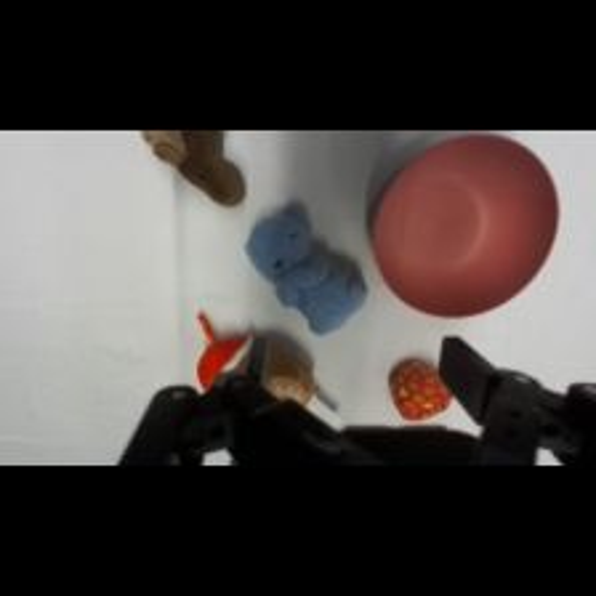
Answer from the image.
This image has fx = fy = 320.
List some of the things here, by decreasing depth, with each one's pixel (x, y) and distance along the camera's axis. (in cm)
1. orange patterned ball: [419, 395], 37.8 cm
2. red bowl: [466, 224], 36.7 cm
3. blue teddy bear: [328, 296], 34.1 cm
4. brown plush toy: [206, 166], 31.2 cm

